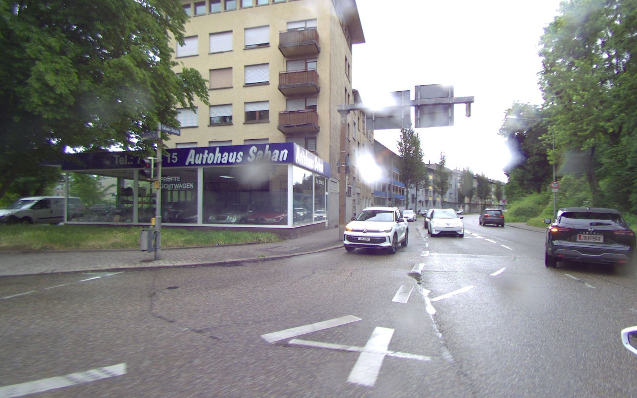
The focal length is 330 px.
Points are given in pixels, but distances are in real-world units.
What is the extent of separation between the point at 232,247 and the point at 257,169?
976 centimetres

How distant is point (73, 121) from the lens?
400 inches

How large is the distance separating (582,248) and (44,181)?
115 ft

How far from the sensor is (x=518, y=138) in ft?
167

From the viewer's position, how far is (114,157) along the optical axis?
17889 millimetres

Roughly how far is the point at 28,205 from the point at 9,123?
8.78m

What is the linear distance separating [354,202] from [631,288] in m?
28.3

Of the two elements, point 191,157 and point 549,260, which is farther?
point 191,157

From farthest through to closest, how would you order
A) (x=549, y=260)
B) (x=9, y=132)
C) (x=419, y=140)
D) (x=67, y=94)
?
(x=419, y=140) → (x=9, y=132) → (x=67, y=94) → (x=549, y=260)

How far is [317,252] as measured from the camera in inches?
421

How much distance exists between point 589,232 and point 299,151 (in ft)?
39.2

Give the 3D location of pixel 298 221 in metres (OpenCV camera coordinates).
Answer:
(-1.15, 0.98, 16.96)

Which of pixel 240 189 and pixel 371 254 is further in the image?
pixel 240 189

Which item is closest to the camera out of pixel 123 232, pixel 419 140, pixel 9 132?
pixel 123 232

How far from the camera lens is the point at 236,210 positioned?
55.9 feet

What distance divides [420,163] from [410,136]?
769 centimetres

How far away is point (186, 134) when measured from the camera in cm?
2613

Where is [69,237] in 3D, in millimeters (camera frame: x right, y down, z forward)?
(-8075, 1129, 10497)

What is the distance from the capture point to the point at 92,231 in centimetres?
1138

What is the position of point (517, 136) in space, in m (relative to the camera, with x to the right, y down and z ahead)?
(31.12, -9.87, 51.66)

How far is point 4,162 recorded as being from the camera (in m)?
13.0

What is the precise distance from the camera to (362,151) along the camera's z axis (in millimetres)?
41296
